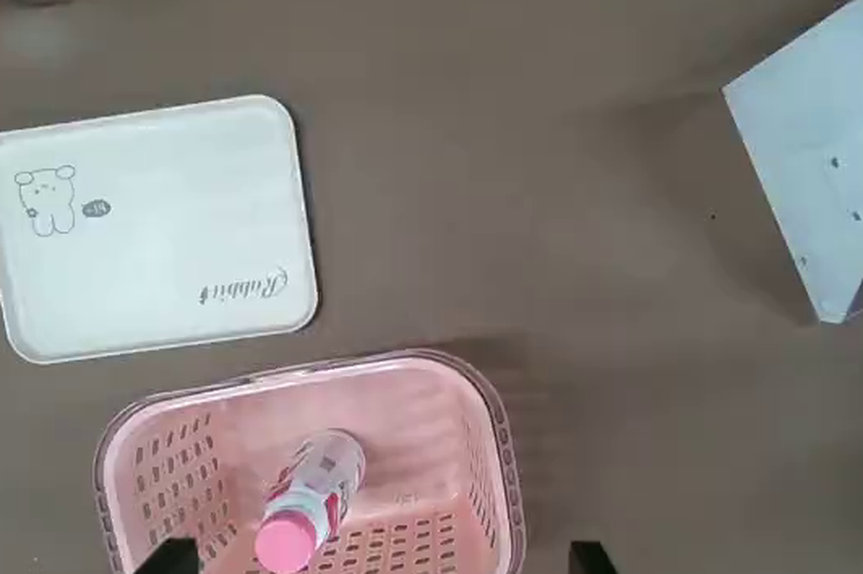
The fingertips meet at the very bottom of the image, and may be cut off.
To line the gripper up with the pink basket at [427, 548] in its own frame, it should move 0.7 cm to the right and 17.3 cm down.
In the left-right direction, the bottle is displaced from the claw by 7.5 cm to the left.
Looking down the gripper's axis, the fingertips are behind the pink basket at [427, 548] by 37.0 cm.
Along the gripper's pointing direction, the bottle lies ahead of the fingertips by 28.6 cm.
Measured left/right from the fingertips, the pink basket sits 0.7 cm to the right.
